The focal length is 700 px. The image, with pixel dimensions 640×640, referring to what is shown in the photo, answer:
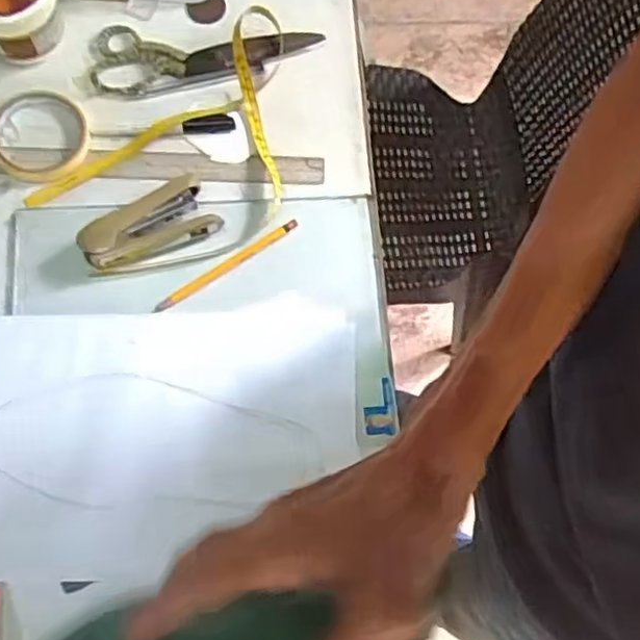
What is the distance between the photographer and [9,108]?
0.646m

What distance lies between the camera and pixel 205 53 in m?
0.676

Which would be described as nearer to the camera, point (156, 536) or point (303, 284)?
point (156, 536)

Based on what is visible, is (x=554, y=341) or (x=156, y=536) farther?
(x=156, y=536)

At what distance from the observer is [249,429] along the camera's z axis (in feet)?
1.928

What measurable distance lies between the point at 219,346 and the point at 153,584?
20.0 centimetres

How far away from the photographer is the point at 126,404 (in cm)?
58.7

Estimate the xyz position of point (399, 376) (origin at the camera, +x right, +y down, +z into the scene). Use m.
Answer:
(0.154, 0.110, 1.361)

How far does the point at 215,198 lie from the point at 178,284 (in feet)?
0.293

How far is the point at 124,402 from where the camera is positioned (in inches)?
23.12

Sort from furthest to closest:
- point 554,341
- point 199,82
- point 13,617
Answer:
point 199,82, point 13,617, point 554,341

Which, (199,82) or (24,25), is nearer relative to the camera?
(24,25)

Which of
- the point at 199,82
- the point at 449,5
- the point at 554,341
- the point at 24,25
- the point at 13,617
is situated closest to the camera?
the point at 554,341

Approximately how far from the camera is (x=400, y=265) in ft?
3.162

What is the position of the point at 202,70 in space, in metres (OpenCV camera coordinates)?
(-0.113, -0.239, 0.675)

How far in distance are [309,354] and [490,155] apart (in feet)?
1.837

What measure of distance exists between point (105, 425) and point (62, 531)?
0.292ft

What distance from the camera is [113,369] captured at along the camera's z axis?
0.595m

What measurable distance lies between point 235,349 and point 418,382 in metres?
0.794

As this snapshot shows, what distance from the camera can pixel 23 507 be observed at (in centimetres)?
55.4

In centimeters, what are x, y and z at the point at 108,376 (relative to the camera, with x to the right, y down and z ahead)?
(-18.0, 4.8, 59.3)

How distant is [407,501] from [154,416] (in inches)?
13.36

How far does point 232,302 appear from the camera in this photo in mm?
618
